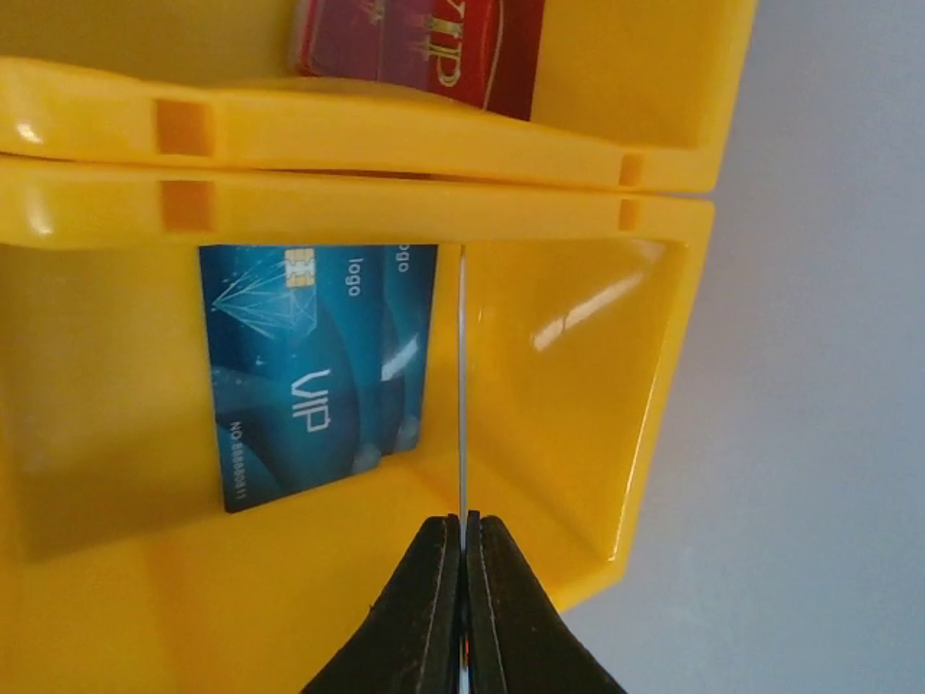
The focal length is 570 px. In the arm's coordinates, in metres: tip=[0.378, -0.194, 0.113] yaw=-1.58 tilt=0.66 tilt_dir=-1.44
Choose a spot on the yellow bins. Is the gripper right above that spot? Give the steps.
Yellow bins: at (636, 434)
Going straight down, the gripper lands at: (265, 367)
Offset right in the picture ~ 0.079 m
Offset up in the picture ~ -0.017 m
Picture right, in the arm's axes = (cos(yaw), sin(yaw)) = (cos(-1.58), sin(-1.58)) = (-0.009, -1.000)
Picture up, in the arm's axes = (-sin(yaw), cos(yaw)) = (1.000, -0.009)
Move = offset right * picture right + offset up * picture up = 0.079 * (-0.009, -1.000) + (-0.017) * (1.000, -0.009) = (-0.018, -0.079) m
New position = tip + move = (0.378, -0.194) + (-0.018, -0.079) = (0.360, -0.273) m
Distance to move = sqrt((-0.018)**2 + (-0.079)**2) = 0.081 m
Lined up (within 0.02 m)? 0.081 >= 0.02, so no
